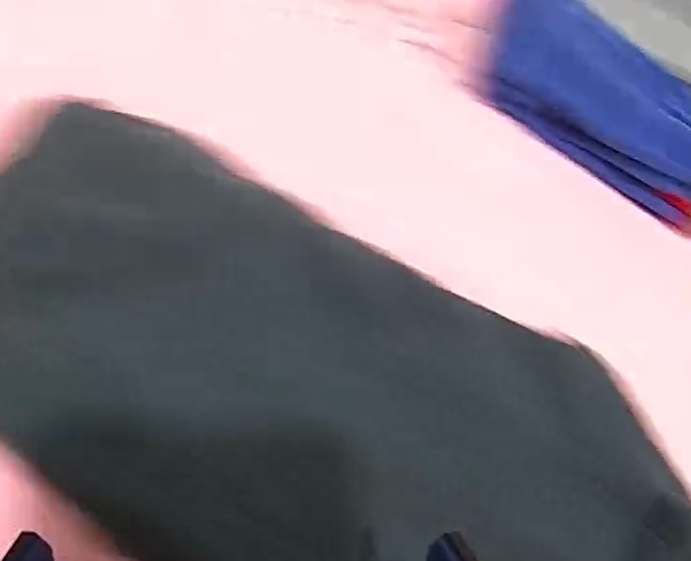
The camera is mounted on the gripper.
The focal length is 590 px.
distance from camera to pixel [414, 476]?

Pixel [414, 476] is at a depth of 21.9 centimetres.

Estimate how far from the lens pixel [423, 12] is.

The depth of pixel [423, 12] is 47.1 centimetres.

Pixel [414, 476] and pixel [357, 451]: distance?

From pixel [414, 476] to pixel [357, 451] it is 2.6 centimetres.

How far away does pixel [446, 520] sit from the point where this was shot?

Seen from the camera, pixel [446, 520] lies at a depth of 21.5 centimetres.

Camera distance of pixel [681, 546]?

The distance from the camera to pixel [681, 546] is 24.9 centimetres.

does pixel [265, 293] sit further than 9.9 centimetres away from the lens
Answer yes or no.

yes

